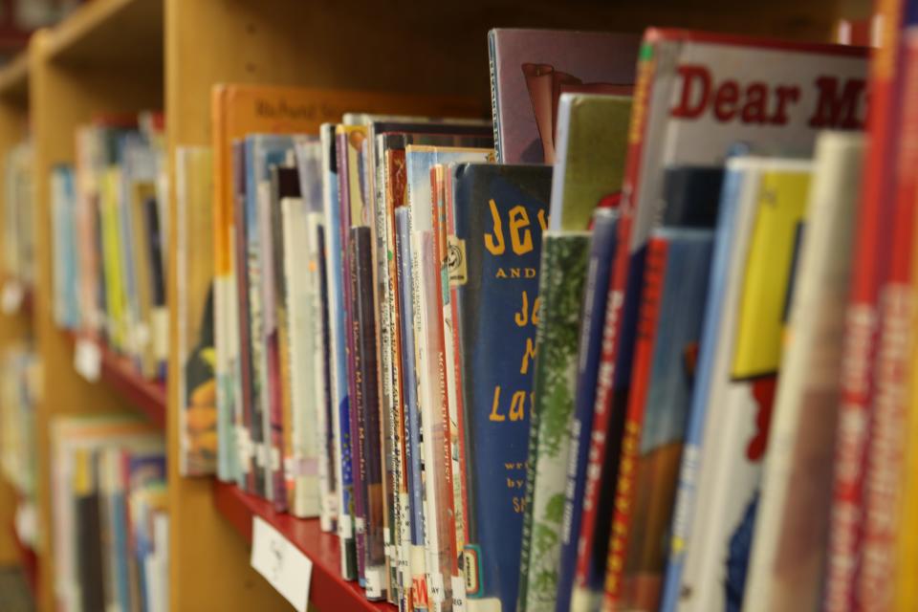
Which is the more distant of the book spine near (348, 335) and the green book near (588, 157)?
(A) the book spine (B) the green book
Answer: (A)
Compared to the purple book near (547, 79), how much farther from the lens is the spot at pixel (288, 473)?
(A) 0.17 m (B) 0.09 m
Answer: (A)
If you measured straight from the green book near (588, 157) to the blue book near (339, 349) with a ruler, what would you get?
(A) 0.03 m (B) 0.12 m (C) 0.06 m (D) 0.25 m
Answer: (D)
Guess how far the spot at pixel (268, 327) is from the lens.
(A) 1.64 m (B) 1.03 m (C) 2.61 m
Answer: (B)
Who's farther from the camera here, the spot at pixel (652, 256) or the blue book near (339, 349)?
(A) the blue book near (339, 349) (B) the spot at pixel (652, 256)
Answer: (A)
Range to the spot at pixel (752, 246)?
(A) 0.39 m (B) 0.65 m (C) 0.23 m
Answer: (B)
